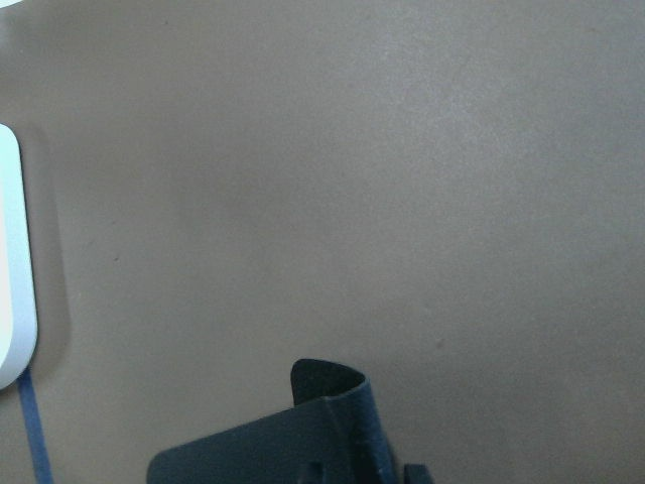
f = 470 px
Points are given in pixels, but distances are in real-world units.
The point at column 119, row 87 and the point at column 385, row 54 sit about 157 mm from each other.
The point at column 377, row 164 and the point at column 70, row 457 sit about 213 mm from each other.
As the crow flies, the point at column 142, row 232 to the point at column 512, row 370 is 193 mm.
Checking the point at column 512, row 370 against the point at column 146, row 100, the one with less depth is the point at column 512, row 370.
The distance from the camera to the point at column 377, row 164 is 222 mm.
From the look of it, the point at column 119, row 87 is 274 mm from the camera.
